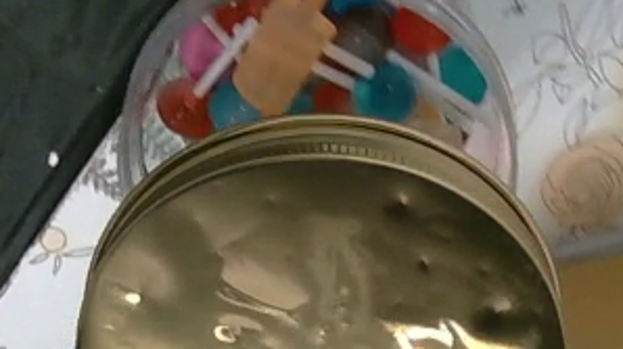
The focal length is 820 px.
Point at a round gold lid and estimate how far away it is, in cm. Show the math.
Pixel: (320, 341)
Edges: (80, 333), (559, 333)
Size in the image = 559 - 80 = 479 px
Actual size: about 7.6 cm
Distance = focal length * actual size / size in the image = 820 * 7.6 / 479 = 13.0 cm
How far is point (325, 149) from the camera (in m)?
0.12
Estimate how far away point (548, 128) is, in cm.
22.5
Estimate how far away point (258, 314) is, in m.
0.13
